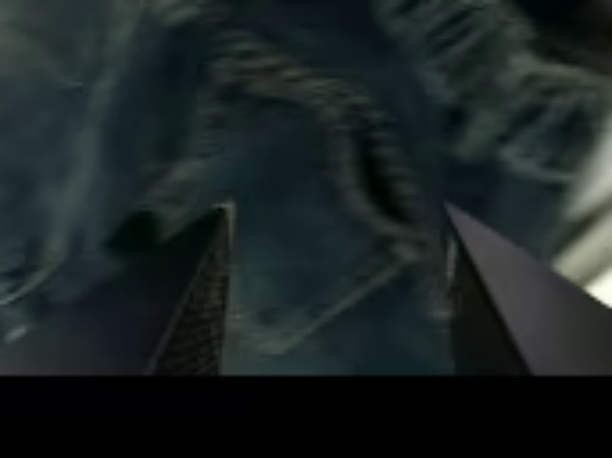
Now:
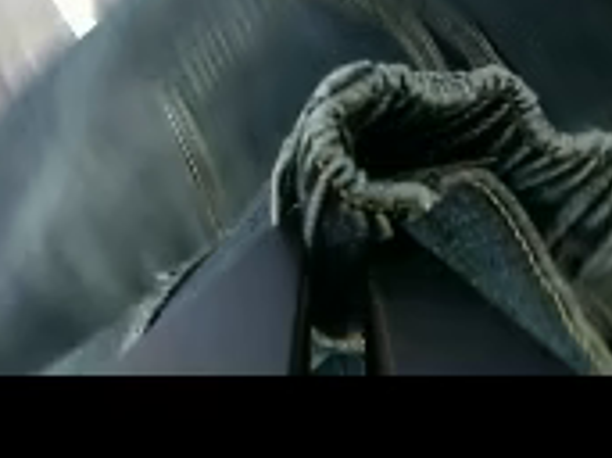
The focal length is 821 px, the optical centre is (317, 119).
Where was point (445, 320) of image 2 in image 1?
on the gripper
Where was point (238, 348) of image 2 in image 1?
on the gripper
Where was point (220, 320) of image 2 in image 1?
on the gripper
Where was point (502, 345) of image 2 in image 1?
on the gripper
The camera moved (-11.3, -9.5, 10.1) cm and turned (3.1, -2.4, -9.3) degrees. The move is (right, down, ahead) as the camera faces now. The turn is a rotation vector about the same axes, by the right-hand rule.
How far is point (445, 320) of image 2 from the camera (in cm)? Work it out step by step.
Same point in image 1: it moves with the camera, so can't triangulate
Depth ~ 11.2 cm
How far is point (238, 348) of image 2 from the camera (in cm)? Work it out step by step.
Same point in image 1: it moves with the camera, so can't triangulate
Depth ~ 10.5 cm
